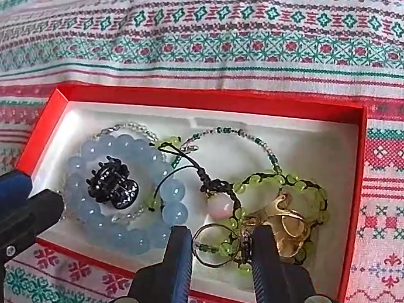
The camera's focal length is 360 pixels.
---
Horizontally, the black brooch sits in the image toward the left.
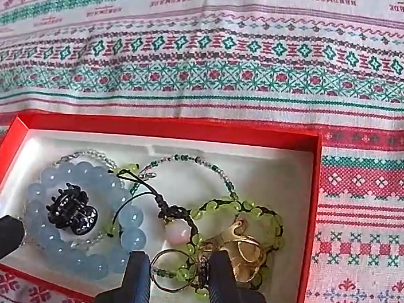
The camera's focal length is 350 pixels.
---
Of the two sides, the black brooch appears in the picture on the left.
